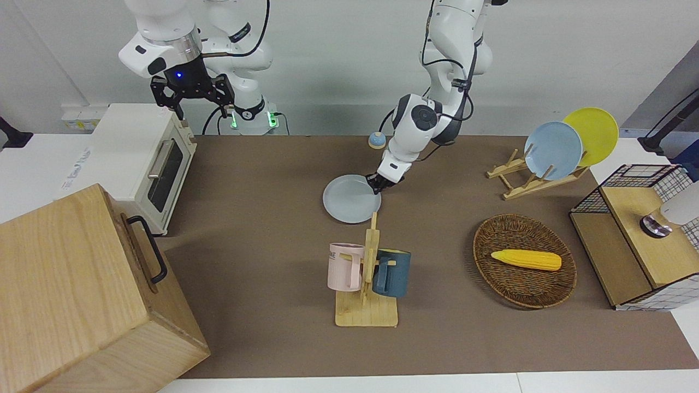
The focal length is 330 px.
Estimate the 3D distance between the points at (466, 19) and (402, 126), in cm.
29.2
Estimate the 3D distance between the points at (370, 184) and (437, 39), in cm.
42.5
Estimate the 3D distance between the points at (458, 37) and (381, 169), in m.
0.369
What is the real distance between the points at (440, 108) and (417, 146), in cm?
13.6
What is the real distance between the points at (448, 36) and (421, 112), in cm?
19.8
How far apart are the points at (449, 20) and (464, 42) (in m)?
0.066
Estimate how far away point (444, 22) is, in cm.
80.1
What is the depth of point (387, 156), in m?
0.896
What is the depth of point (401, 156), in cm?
87.5
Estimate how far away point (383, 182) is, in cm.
101.5
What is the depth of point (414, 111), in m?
0.800
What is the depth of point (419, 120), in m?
0.793
